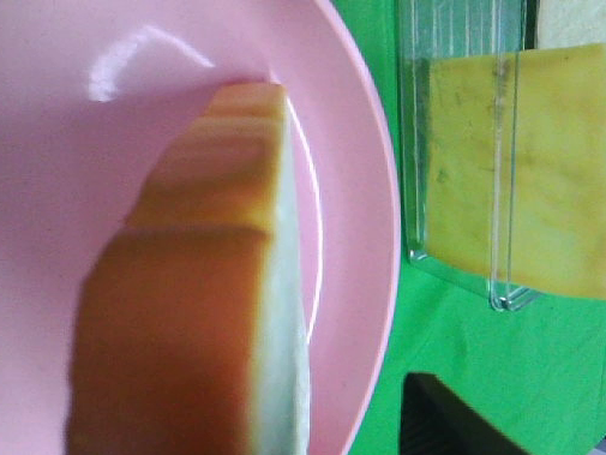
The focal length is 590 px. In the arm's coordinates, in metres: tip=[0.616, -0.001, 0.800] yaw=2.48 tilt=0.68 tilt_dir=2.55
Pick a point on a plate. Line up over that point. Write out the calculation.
Plate: at (46, 105)
Spot straight below the gripper: (136, 311)
Gap right in the image ≈ -0.019 m
Gap up in the image ≈ 0.059 m
Image right, in the arm's axes = (cos(yaw), sin(yaw)) = (cos(2.48), sin(2.48)) = (-0.789, 0.614)
Image up, in the arm's axes = (-sin(yaw), cos(yaw)) = (-0.614, -0.789)
Move = gap right × image right + gap up × image up = -0.019 × (-0.789, 0.614) + 0.059 × (-0.614, -0.789) = (-0.021, -0.058) m
New position = tip + move = (0.616, -0.001) + (-0.021, -0.058) = (0.595, -0.059) m
Distance to move = √((-0.021)² + (-0.058)²) = 0.062 m
Lined up before moving (within 0.02 m)? 0.062 ≥ 0.02, so no
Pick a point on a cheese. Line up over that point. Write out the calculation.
Cheese: at (563, 237)
Spot straight below the gripper: (136, 311)
Gap right in the image ≈ 0.123 m
Gap up in the image ≈ 0.017 m
Image right, in the arm's axes = (cos(yaw), sin(yaw)) = (cos(2.48), sin(2.48)) = (-0.789, 0.614)
Image up, in the arm's axes = (-sin(yaw), cos(yaw)) = (-0.614, -0.789)
Move = gap right × image right + gap up × image up = 0.123 × (-0.789, 0.614) + 0.017 × (-0.614, -0.789) = (-0.107, 0.062) m
New position = tip + move = (0.616, -0.001) + (-0.107, 0.062) = (0.509, 0.061) m
Distance to move = √((-0.107)² + 0.062²) = 0.124 m
Lined up before moving (within 0.02 m)? 0.124 ≥ 0.02, so no
